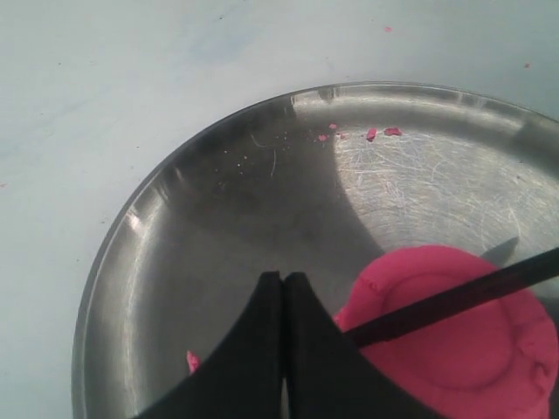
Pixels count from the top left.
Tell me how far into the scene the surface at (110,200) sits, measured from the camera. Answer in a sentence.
I'd estimate 220 mm.
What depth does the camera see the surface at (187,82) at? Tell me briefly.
293 mm.
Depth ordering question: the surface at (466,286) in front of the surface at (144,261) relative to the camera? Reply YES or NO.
YES
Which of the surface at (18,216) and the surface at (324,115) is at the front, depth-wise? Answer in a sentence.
The surface at (18,216) is closest.
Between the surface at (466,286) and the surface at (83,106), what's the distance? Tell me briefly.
245 mm
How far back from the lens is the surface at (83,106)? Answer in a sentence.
I'd estimate 276 mm.
